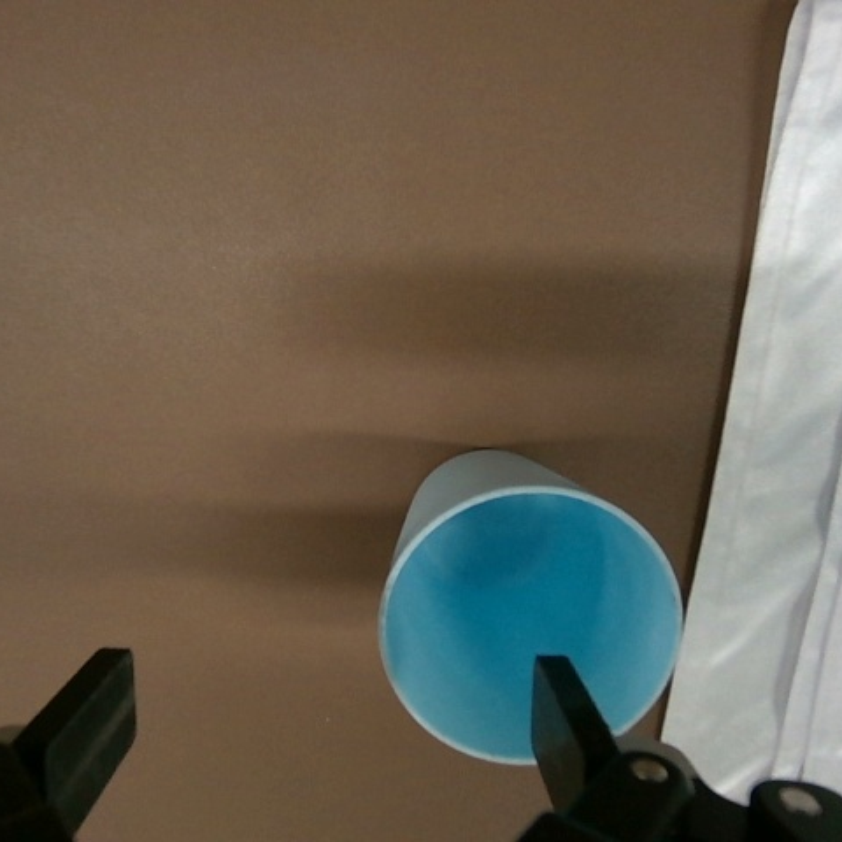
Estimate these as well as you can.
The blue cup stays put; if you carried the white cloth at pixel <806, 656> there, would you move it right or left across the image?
left
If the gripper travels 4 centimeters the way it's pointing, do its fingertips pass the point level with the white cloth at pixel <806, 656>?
no
